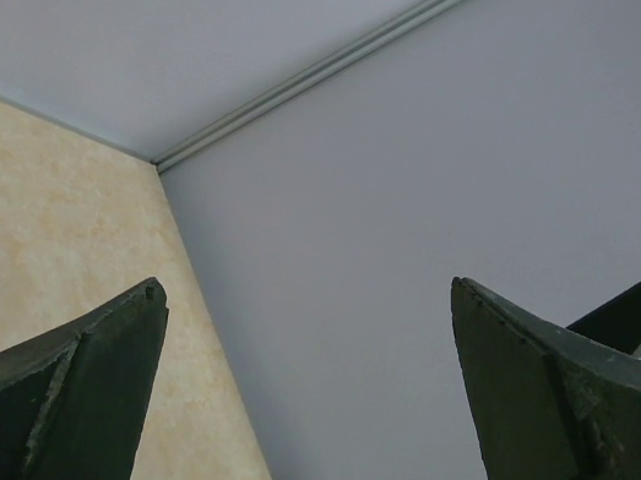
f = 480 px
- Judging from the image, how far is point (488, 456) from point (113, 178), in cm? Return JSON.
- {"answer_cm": 77.4}
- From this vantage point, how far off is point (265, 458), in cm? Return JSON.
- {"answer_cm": 82.7}
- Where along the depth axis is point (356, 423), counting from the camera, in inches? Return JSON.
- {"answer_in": 32.8}
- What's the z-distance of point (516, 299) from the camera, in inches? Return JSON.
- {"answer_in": 31.0}
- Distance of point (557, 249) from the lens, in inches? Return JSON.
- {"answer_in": 30.6}
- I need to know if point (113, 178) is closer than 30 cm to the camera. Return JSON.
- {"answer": false}
